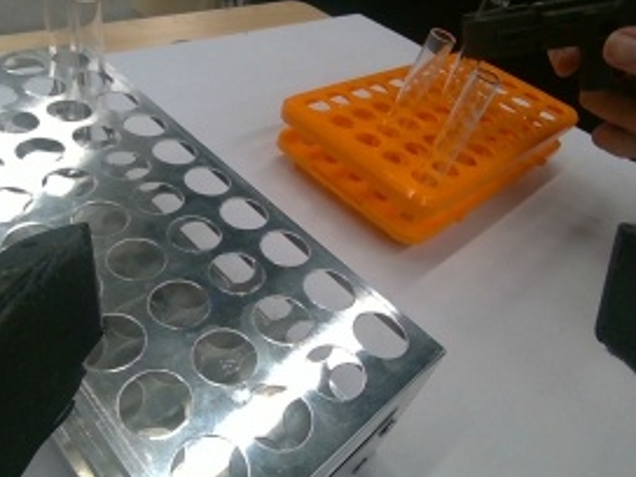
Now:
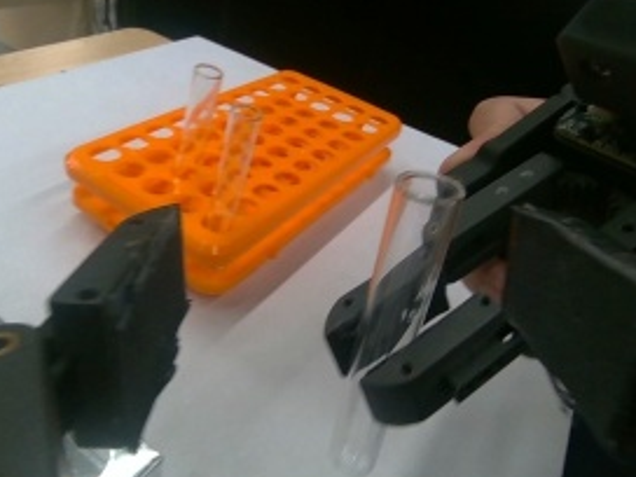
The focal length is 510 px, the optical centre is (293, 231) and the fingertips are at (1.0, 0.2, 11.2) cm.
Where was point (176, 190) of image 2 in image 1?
[382, 145]
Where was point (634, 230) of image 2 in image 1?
out of view
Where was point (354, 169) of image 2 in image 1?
[531, 153]
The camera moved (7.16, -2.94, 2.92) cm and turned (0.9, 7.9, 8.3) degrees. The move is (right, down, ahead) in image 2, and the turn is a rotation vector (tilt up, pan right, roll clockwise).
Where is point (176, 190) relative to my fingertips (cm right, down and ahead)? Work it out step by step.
In image 1: (382, 145)
Lens distortion: small
With the camera's turn undone = (382, 145) rotated by (-0.9, -7.9, -8.3) degrees = (298, 148)
Disparity in x = 298 - 176 = 122 px
Pixels from centre = 298 - 293 = 5 px
Depth = (focal length * move right - pixels from centre * move ahead) / disparity = (510 * 7.16 - 5 * 2.92) / 122 = (3651.6 - 14.6) / 122 = 3637 / 122 = 29.8 cm
Right of the camera = (x - centre x) * depth / focal length = (176 - 293) * 29.8 / 510 = -6.8 cm
Down from the camera = (y - centre y) * depth / focal length = (190 - 231) * 29.8 / 510 = -2.4 cm
Offset = (right, down, depth) - fingertips = (-6.8, -2.4, 29.8) - (1.0, 0.2, 11.2) = (-7.8, -2.6, 18.6) cm
Would closing now pinch that exact spot? no
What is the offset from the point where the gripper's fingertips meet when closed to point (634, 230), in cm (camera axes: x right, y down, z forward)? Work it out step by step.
In image 1: out of view, so can't triangulate
Estimated depth: about 13.1 cm
Right of the camera = (x - centre x) * depth / focal length = (634 - 293) * 13.1 / 510 = 8.8 cm
Down from the camera = (y - centre y) * depth / focal length = (230 - 231) * 13.1 / 510 = 0.0 cm
Offset = (right, down, depth) - fingertips = (8.8, 0.0, 13.1) - (1.0, 0.2, 11.2) = (7.8, -0.2, 1.9) cm
Would closing now pinch that exact spot? no
